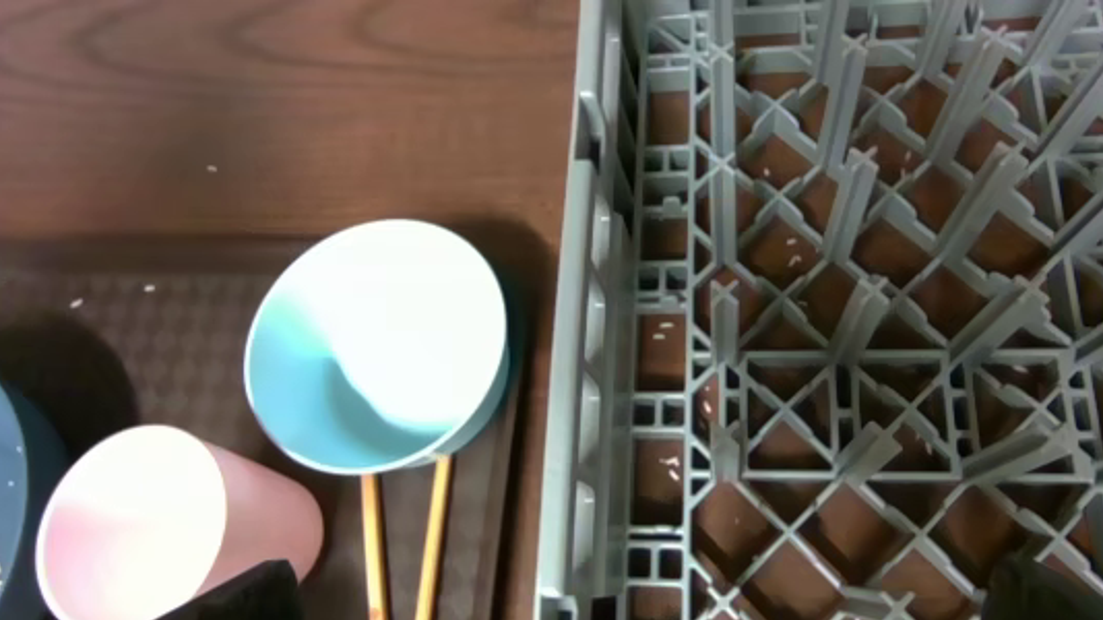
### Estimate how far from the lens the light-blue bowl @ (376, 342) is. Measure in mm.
The depth is 339 millimeters.

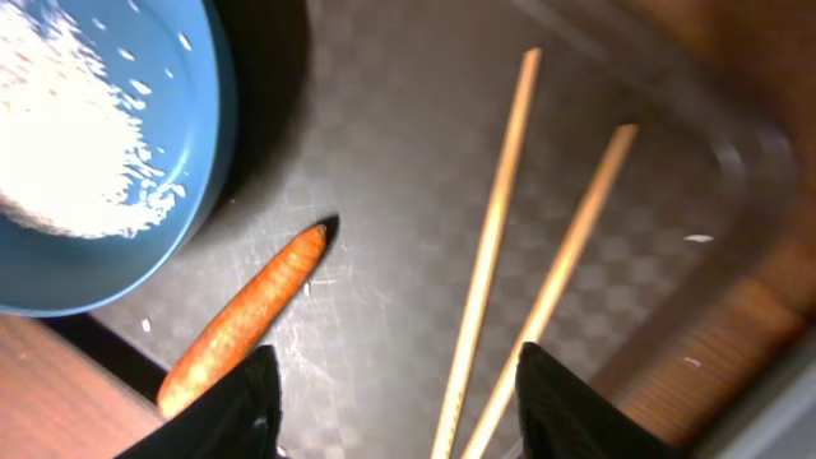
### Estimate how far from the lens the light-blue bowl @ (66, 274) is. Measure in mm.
The depth is 218 millimeters.

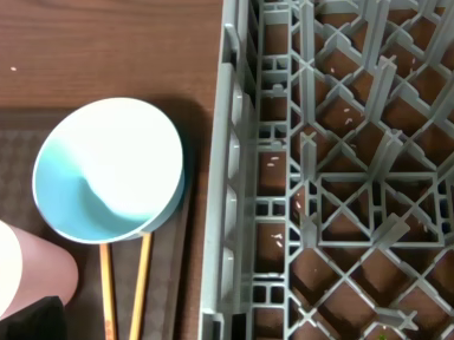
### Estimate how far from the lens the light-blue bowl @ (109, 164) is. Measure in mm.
The depth is 338 millimeters.

